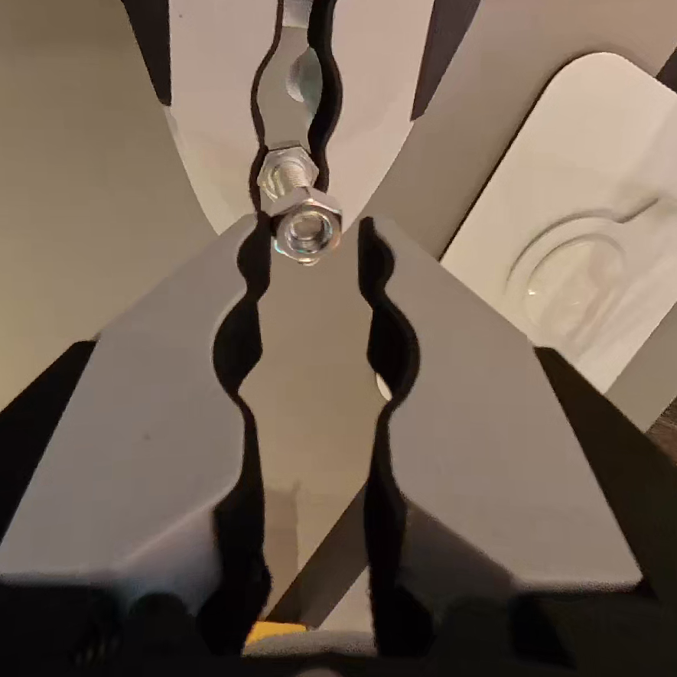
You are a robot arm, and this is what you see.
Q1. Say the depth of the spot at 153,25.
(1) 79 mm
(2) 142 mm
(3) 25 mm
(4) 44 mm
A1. (2) 142 mm

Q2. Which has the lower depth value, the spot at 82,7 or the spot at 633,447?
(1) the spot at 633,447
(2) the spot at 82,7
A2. (1) the spot at 633,447

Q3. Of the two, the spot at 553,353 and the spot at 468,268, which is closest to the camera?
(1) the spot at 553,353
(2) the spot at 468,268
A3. (1) the spot at 553,353

